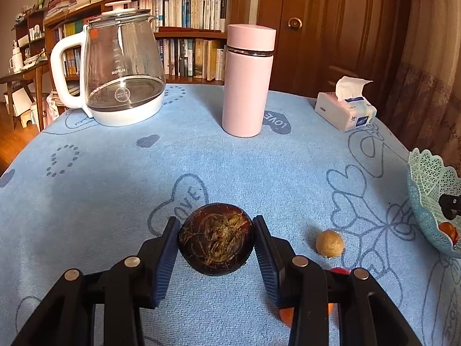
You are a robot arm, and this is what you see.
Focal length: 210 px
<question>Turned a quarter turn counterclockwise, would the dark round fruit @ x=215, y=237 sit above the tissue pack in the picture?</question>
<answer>no</answer>
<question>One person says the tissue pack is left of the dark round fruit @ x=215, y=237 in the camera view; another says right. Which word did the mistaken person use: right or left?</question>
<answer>left</answer>
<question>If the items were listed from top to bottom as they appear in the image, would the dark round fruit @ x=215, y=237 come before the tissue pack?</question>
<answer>no</answer>
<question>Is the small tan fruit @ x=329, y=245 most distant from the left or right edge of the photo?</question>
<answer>left</answer>
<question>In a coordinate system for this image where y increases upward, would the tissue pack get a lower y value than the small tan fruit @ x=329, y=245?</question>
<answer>no</answer>
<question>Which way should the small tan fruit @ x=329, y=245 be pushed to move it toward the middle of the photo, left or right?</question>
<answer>left</answer>
